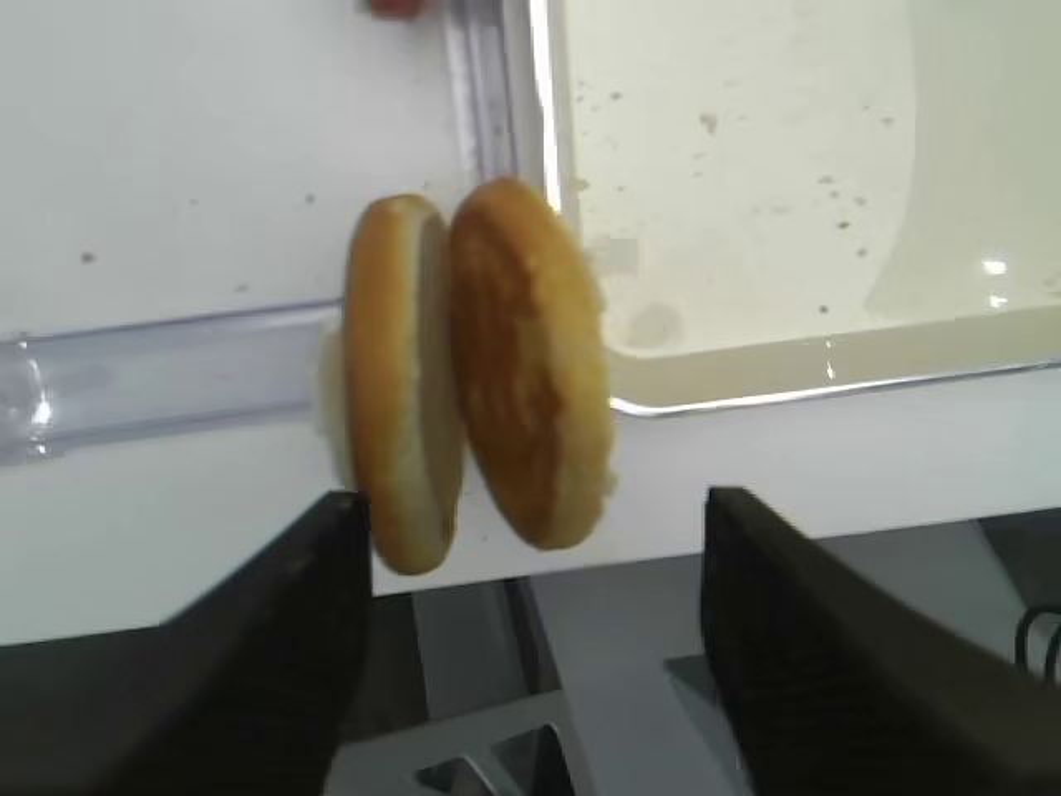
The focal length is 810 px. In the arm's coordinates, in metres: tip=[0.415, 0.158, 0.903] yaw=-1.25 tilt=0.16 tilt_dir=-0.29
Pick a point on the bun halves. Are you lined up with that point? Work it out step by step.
Bun halves: at (473, 373)
Going straight down, the gripper lands at: (507, 415)
Gap right in the picture ~ -0.008 m
Gap up in the picture ~ 0.003 m
Picture right, in the arm's axes = (cos(yaw), sin(yaw)) = (cos(-1.25), sin(-1.25)) = (0.315, -0.949)
Picture up, in the arm's axes = (-sin(yaw), cos(yaw)) = (0.949, 0.315)
Move = gap right * picture right + gap up * picture up = -0.008 * (0.315, -0.949) + 0.003 * (0.949, 0.315) = (0.000, 0.009) m
New position = tip + move = (0.415, 0.158) + (0.000, 0.009) = (0.415, 0.167) m
Distance to move = sqrt(0.000**2 + 0.009**2) = 0.009 m
Lined up (within 0.02 m)? 0.009 < 0.02, so yes
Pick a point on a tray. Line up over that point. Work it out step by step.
Tray: at (746, 355)
Going straight down, the gripper lands at: (507, 415)
Gap right in the picture ~ 0.077 m
Gap up in the picture ~ -0.002 m
Picture right, in the arm's axes = (cos(yaw), sin(yaw)) = (cos(-1.25), sin(-1.25)) = (0.315, -0.949)
Picture up, in the arm's axes = (-sin(yaw), cos(yaw)) = (0.949, 0.315)
Move = gap right * picture right + gap up * picture up = 0.077 * (0.315, -0.949) + (-0.002) * (0.949, 0.315) = (0.022, -0.074) m
New position = tip + move = (0.415, 0.158) + (0.022, -0.074) = (0.437, 0.084) m
Distance to move = sqrt(0.022**2 + (-0.074)**2) = 0.077 m
Lined up before the move (within 0.02 m)? 0.077 >= 0.02, so no
